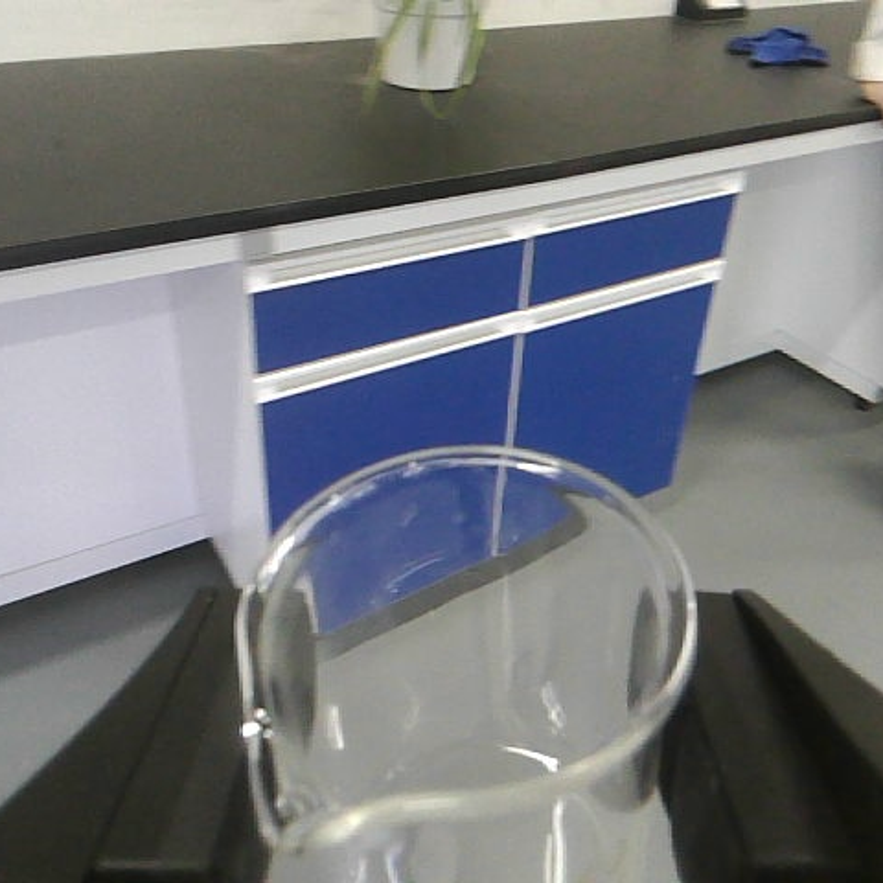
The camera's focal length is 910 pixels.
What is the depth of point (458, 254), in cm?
113.1
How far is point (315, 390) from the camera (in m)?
1.112
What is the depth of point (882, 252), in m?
1.898
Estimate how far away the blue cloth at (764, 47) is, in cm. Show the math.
True size ≈ 16.9 cm
Endpoints: (727, 47), (825, 47)
Size in pixels = 825 - 727 = 98 px
Depth = focal length · true size / size in pixels = 910 · 16.9 / 98 = 156.9 cm
